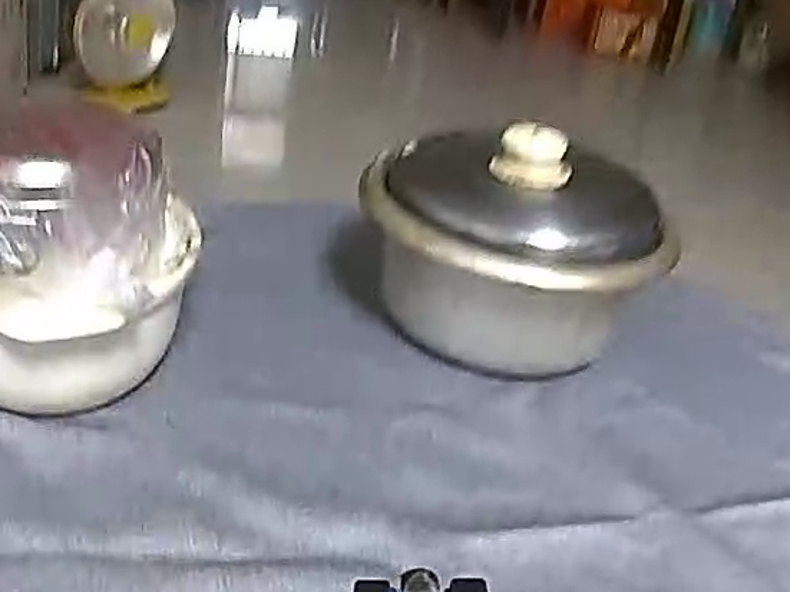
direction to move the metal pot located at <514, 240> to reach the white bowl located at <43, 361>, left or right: left
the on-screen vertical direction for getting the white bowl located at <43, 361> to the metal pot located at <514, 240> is up
